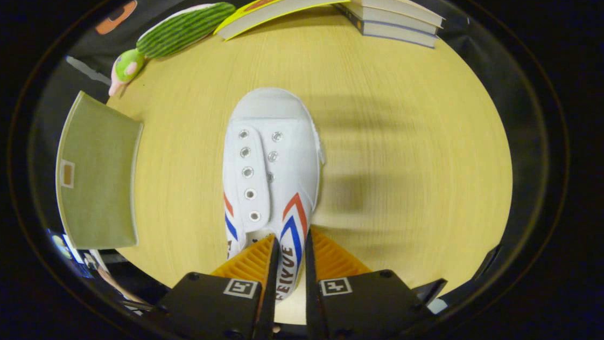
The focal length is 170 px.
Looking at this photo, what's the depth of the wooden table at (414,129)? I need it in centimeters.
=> ~15.9 cm.
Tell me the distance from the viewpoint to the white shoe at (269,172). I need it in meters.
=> ~0.125 m.
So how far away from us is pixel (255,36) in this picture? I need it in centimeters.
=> ~22.5 cm.
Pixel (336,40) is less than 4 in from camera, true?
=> No.
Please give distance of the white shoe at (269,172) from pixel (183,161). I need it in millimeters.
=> ~142 mm.
